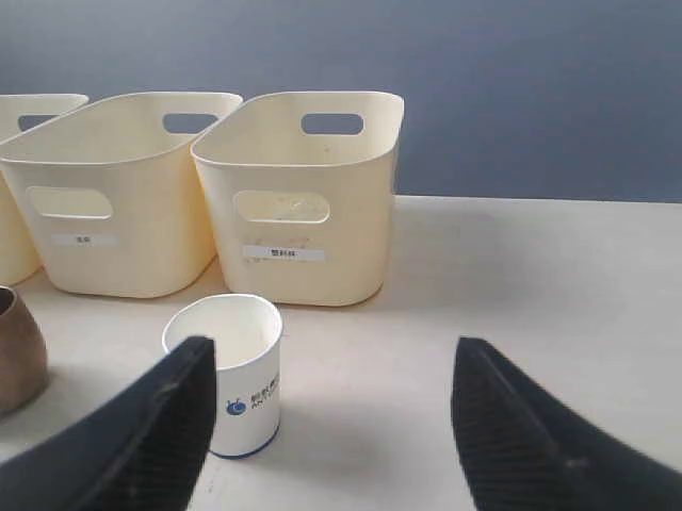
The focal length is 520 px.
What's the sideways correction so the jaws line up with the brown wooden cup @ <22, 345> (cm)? Left: 21.9 cm
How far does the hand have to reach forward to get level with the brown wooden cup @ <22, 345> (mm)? Approx. 222 mm
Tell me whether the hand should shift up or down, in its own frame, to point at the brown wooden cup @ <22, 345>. Down
